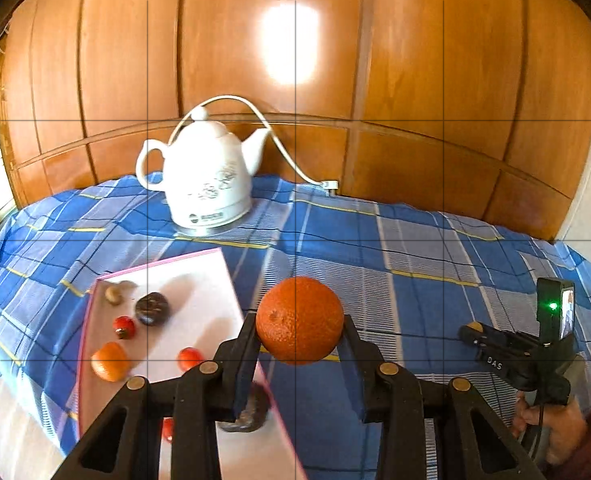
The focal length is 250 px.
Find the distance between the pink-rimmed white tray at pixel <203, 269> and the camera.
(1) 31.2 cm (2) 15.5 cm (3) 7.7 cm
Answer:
(1) 31.2 cm
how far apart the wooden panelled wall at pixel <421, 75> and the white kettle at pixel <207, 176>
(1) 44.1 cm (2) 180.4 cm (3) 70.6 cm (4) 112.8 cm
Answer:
(1) 44.1 cm
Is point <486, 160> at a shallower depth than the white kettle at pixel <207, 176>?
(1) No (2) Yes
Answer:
(1) No
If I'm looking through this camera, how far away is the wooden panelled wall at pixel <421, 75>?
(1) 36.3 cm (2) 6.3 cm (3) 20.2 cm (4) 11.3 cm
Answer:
(1) 36.3 cm
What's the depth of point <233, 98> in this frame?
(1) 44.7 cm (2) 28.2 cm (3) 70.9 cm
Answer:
(1) 44.7 cm
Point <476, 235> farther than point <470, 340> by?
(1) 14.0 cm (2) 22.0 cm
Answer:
(2) 22.0 cm
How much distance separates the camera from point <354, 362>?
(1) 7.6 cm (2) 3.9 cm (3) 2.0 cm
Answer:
(1) 7.6 cm
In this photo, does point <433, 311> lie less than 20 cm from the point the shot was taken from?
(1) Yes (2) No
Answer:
(2) No
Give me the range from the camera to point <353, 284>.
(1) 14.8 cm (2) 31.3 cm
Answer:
(2) 31.3 cm
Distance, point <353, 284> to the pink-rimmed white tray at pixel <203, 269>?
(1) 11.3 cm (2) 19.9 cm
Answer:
(2) 19.9 cm
